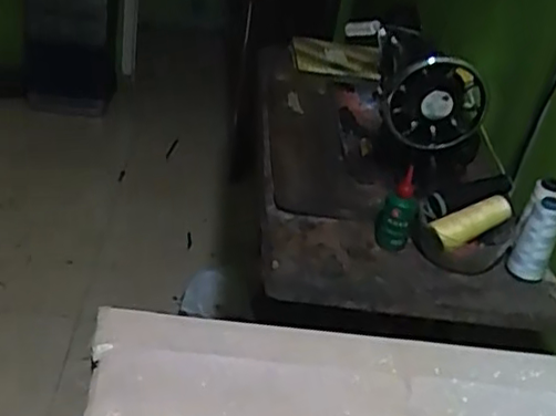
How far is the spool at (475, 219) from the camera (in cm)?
92.2
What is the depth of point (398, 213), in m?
0.919
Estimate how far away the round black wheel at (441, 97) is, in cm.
97.9
